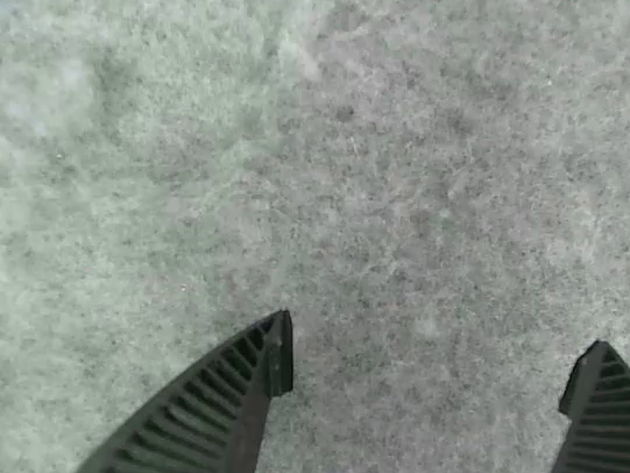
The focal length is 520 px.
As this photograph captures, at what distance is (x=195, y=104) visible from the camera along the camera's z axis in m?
0.137

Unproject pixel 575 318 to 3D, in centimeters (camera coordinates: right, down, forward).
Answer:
(7.1, 2.2, 14.0)

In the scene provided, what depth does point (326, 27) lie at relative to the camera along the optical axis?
142 mm

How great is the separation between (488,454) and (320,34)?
0.390 feet

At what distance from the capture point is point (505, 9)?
147 mm

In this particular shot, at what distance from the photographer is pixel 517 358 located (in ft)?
0.451

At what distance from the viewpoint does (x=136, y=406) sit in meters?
0.129

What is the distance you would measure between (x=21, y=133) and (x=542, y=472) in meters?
0.157

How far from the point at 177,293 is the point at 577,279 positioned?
106 millimetres

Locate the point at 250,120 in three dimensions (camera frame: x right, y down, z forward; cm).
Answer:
(-1.7, -3.0, 13.8)

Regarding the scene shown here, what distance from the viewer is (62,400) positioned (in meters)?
0.128

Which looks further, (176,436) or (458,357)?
(458,357)

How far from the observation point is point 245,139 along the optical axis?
13.7cm

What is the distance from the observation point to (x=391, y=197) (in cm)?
13.9

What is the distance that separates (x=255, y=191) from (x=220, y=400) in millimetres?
58

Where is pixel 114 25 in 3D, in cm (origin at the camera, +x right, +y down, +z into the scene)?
(-5.1, -5.4, 13.8)

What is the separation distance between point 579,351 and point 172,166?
0.118m

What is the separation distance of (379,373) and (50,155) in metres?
0.098

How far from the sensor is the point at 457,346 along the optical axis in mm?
136

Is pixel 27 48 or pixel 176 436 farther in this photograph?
pixel 27 48

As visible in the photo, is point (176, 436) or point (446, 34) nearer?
point (176, 436)
